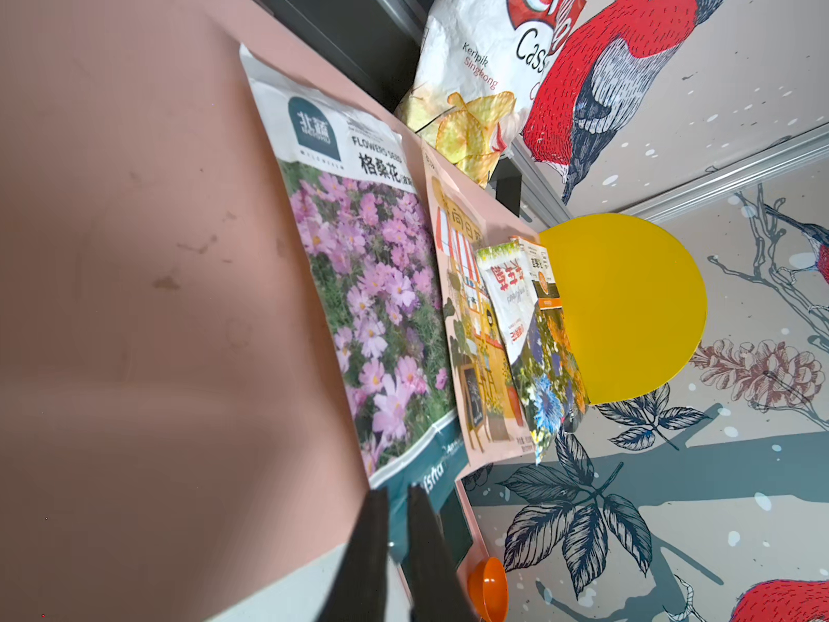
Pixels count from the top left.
1. fingertips—the seed bag at pixel column 356, row 206 distance? Roughly is fine.
0.10 m
